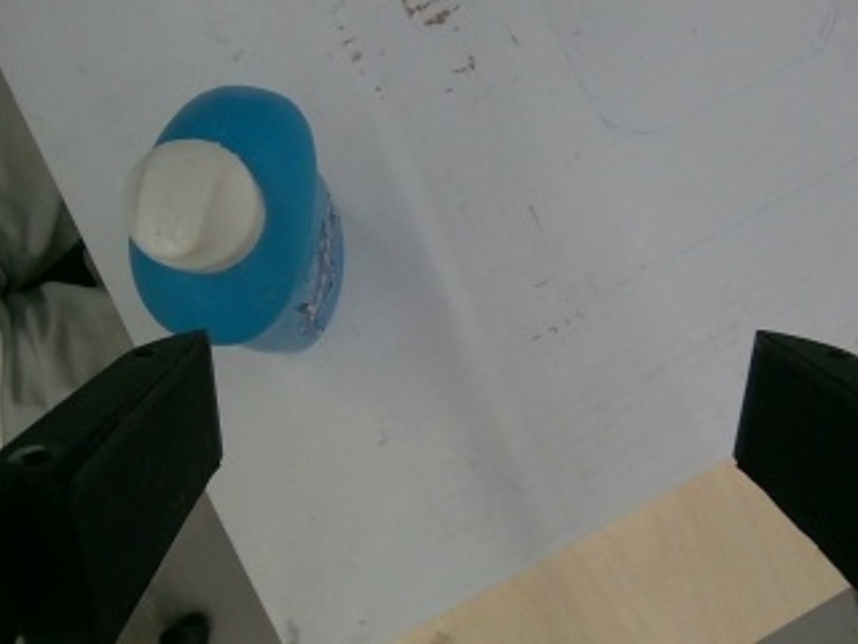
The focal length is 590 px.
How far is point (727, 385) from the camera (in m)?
0.350
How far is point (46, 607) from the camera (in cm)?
6.2
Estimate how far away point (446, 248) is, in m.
0.340
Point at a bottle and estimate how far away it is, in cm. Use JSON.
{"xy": [245, 229], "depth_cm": 14.7}
